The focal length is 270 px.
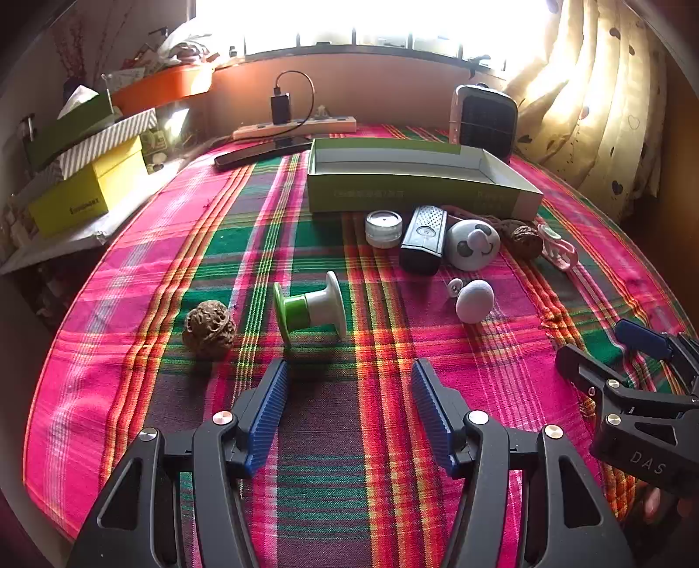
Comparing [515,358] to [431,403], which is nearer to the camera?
[431,403]

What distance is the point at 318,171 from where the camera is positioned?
299mm

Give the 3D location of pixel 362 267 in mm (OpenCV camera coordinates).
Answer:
(9, -20, 180)

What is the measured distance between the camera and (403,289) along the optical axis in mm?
165

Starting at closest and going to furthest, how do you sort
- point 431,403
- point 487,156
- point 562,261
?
point 431,403, point 562,261, point 487,156

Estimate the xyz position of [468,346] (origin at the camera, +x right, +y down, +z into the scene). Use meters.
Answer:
(0.066, 0.027, 0.136)

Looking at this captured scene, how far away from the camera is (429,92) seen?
52.2 cm

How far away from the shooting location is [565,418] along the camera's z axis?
0.100m

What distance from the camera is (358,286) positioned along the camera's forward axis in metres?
0.168

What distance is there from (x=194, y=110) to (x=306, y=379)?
677mm

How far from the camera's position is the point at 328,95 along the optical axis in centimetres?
53.3

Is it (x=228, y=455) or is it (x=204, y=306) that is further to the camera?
(x=204, y=306)

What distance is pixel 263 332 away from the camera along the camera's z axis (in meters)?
0.143

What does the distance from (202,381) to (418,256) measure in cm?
14.3

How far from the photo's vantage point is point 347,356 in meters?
0.133

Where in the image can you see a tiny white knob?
(454, 285)

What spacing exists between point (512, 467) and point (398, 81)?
2.442ft

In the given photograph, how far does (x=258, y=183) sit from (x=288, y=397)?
260mm
